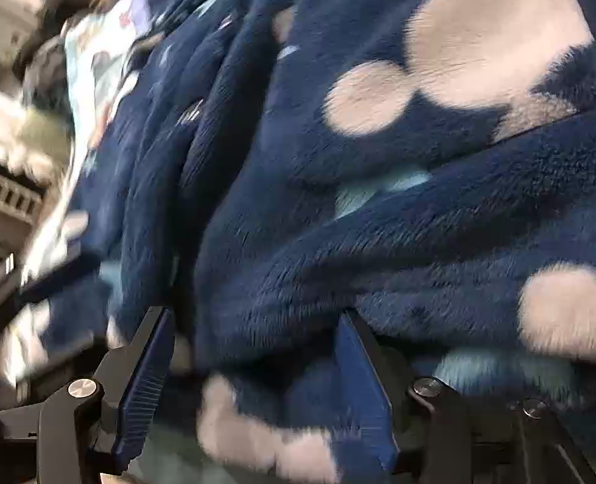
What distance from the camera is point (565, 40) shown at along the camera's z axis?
7.3 cm

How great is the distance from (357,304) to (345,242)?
1.8 centimetres

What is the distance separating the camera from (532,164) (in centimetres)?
7.4

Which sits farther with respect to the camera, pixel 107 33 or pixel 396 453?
pixel 107 33

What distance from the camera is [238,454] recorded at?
13.1cm

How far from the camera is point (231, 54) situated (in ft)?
0.574

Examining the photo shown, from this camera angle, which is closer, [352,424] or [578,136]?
[578,136]

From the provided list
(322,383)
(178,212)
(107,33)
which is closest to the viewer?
(322,383)

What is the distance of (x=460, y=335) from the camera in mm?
86

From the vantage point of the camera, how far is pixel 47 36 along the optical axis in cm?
109.4

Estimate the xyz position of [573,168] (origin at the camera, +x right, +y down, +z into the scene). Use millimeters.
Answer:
(61, -14, 68)

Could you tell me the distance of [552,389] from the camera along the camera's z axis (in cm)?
7.2

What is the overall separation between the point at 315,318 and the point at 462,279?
45 mm

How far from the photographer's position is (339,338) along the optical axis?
0.355ft

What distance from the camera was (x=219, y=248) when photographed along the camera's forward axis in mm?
140

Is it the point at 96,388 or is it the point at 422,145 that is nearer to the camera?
the point at 96,388

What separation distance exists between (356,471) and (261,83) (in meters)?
0.158

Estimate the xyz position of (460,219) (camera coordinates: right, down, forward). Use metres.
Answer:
(0.039, -0.005, 0.085)

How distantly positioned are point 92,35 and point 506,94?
144.9 centimetres

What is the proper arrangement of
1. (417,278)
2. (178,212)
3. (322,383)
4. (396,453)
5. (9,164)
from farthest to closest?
(9,164) > (178,212) > (322,383) > (417,278) > (396,453)

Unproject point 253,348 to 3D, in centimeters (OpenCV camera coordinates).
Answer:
(-1.4, 3.5, 12.3)

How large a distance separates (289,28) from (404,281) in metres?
0.136

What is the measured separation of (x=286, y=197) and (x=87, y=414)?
0.295ft
